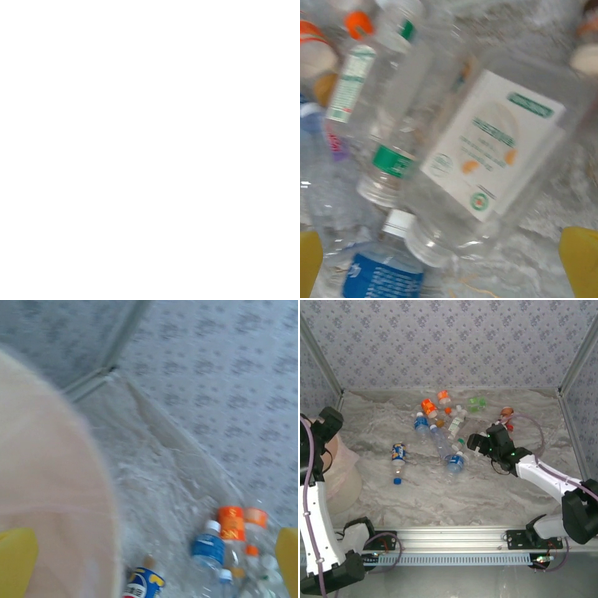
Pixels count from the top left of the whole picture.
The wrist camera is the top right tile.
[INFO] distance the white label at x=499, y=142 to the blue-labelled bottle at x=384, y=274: 12.6cm
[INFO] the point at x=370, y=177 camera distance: 20.6cm
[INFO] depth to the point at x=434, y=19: 27.5cm
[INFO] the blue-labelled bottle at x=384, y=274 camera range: 17.3cm
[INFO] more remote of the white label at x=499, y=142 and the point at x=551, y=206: The point at x=551, y=206
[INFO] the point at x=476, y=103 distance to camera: 17.2cm
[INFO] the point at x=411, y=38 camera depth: 24.6cm
